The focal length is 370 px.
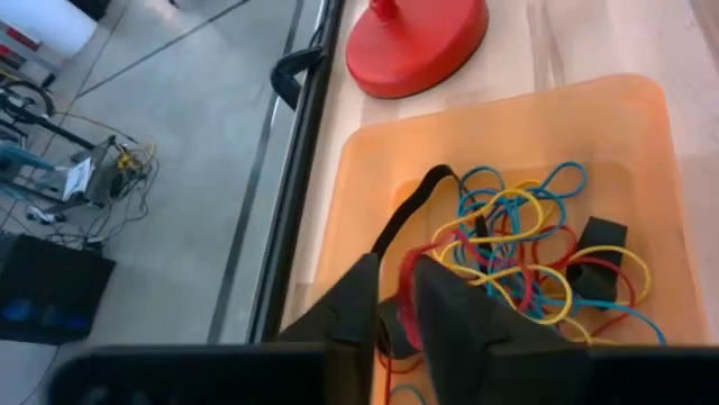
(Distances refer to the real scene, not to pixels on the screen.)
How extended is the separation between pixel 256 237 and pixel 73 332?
4.118ft

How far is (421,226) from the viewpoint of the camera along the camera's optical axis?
0.28 metres

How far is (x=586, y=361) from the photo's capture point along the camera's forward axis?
0.116 feet

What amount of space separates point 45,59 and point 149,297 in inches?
184.20

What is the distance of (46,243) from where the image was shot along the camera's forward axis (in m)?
1.94

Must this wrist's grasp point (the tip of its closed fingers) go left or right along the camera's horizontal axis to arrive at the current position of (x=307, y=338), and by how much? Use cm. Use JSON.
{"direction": "left", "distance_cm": 1.9}

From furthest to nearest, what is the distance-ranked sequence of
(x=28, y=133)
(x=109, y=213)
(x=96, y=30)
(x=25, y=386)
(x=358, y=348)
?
(x=96, y=30)
(x=28, y=133)
(x=109, y=213)
(x=25, y=386)
(x=358, y=348)

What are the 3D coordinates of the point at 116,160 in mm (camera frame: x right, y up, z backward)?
(-1860, 344, -2722)

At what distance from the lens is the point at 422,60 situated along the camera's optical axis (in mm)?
322

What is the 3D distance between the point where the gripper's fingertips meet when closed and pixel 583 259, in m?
0.14

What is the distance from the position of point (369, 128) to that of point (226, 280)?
5.211 feet

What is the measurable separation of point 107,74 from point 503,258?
490.5cm

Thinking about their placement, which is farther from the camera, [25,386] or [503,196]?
[25,386]

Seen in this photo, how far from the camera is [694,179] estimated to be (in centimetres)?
20.5

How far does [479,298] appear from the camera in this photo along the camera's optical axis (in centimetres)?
7.5

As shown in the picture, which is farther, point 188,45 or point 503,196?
point 188,45

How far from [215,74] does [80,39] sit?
141.22 inches

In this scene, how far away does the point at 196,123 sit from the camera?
8.045ft

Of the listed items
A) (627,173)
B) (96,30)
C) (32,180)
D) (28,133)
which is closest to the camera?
(627,173)

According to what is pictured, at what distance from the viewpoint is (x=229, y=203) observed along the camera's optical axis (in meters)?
1.89

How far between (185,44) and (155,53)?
54.4cm

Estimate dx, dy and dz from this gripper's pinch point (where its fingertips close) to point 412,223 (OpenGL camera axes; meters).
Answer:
(0.029, 0.006, -0.176)

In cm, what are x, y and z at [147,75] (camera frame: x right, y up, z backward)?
(-196.9, 118.9, -330.2)

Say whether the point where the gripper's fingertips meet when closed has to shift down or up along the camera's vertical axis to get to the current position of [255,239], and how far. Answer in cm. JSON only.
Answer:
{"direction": "down", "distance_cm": 13.4}

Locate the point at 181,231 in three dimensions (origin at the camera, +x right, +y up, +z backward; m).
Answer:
(-1.009, -0.140, -2.017)

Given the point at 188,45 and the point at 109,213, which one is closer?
the point at 109,213

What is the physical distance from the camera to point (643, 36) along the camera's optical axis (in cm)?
25.5
